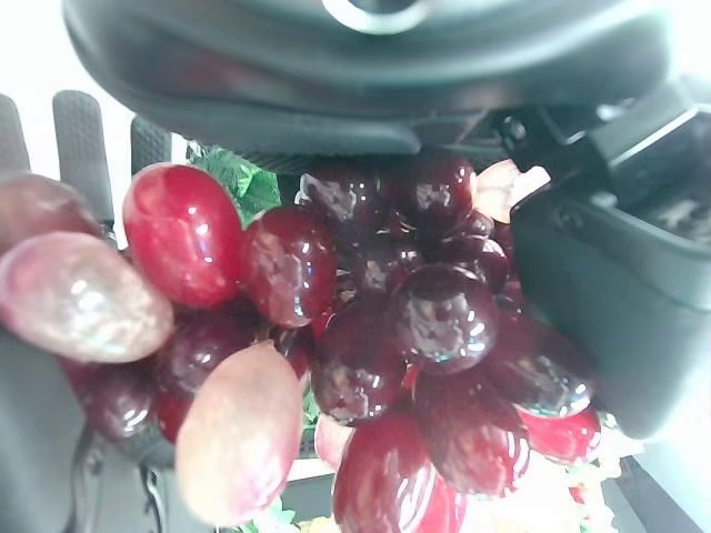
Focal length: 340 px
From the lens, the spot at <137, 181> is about six centimetres away.
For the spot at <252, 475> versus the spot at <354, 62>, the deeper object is the spot at <252, 475>.
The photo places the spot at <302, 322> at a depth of seven centimetres.
